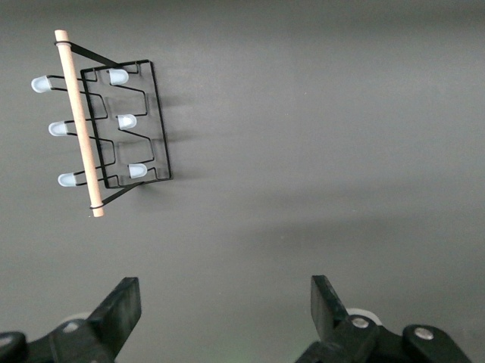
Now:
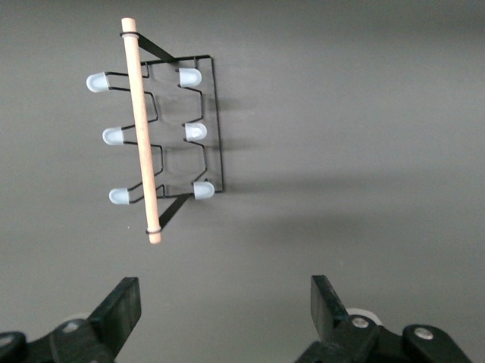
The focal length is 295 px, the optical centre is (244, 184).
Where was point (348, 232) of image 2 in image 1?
[284, 208]
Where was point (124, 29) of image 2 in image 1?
[57, 39]
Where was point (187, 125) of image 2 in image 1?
[119, 116]
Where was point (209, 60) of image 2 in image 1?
[149, 63]
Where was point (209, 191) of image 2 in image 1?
[143, 171]
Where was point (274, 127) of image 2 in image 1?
[211, 119]
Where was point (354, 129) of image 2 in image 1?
[280, 117]
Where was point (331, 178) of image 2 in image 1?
[264, 161]
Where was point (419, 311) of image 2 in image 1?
[354, 276]
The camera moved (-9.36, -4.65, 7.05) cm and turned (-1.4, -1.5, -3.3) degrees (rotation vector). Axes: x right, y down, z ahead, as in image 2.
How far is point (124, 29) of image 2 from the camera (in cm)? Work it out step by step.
In image 1: (57, 39)
Lens distortion: small
Without the rotation = (57, 39) rotated by (1.4, 1.5, 3.3) degrees = (74, 22)
Disparity in x = 74 − 124 = -50 px
Pixels from centre = 74 − 244 = -170 px
Depth = (focal length × move right − pixels from centre × move ahead) / disparity = (295 × (-9.36) − (-170) × 7.05) / (-50) = (-2761.2 − (-1198.5)) / (-50) = -1562.7 / (-50) = 31.3 cm
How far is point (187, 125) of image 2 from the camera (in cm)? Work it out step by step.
In image 1: (119, 116)
Lens distortion: small
Without the rotation = (119, 116) rotated by (1.4, 1.5, 3.3) degrees = (132, 102)
Disparity in x = 132 − 187 = -55 px
Pixels from centre = 132 − 244 = -112 px
Depth = (focal length × move right − pixels from centre × move ahead) / disparity = (295 × (-9.36) − (-112) × 7.05) / (-55) = (-2761.2 − (-789.6)) / (-55) = -1971.6 / (-55) = 35.8 cm
